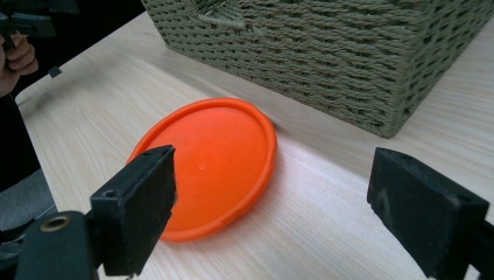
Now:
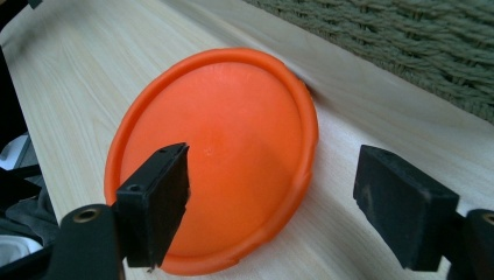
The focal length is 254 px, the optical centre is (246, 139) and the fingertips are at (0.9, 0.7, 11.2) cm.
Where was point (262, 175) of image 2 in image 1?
[240, 177]
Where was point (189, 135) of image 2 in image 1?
[186, 157]
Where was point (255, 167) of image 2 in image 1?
[235, 173]
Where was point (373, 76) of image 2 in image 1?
[312, 114]
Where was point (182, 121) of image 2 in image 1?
[181, 147]
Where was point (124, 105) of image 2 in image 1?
[132, 142]
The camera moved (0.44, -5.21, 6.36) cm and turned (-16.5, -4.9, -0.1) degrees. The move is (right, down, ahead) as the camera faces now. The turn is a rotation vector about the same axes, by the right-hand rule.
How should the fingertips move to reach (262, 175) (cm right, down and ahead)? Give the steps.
Match in image 1: (240, 177)
Lens distortion: small
Corrected for the turn = (240, 177) rotated by (16.5, 4.9, 0.1) degrees = (262, 103)
Disparity in y = 103 - 175 = -72 px
Pixels from centre = 103 - 139 = -36 px
Depth = (focal length * move down - pixels from centre * move ahead) / disparity = (254 * (-5.21) - (-36) * 6.36) / (-72) = (-1323.34 - (-228.96)) / (-72) = -1094.38 / (-72) = 15.2 cm
Right of the camera = (x - centre x) * depth / focal length = (262 - 246) * 15.2 / 254 = 1.0 cm
Down from the camera = (y - centre y) * depth / focal length = (175 - 139) * 15.2 / 254 = 2.2 cm
Offset = (right, down, depth) - fingertips = (1.0, 2.2, 15.2) - (0.9, 0.7, 11.2) = (0.1, 1.5, 4.0) cm
Is that point where the fingertips would close? no
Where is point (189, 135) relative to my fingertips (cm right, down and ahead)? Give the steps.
Match in image 1: (186, 157)
Lens distortion: small
Corrected for the turn = (186, 157) rotated by (16.5, 4.9, 0.1) degrees = (208, 83)
Disparity in y = 83 - 135 = -52 px
Pixels from centre = 83 - 139 = -56 px
Depth = (focal length * move down - pixels from centre * move ahead) / disparity = (254 * (-5.21) - (-56) * 6.36) / (-52) = (-1323.34 - (-356.16)) / (-52) = -967.18 / (-52) = 18.6 cm
Right of the camera = (x - centre x) * depth / focal length = (189 - 246) * 18.6 / 254 = -4.2 cm
Down from the camera = (y - centre y) * depth / focal length = (135 - 139) * 18.6 / 254 = -0.3 cm
Offset = (right, down, depth) - fingertips = (-4.2, -0.3, 18.6) - (0.9, 0.7, 11.2) = (-5.1, -1.0, 7.4) cm
Is that point where the fingertips would close? no
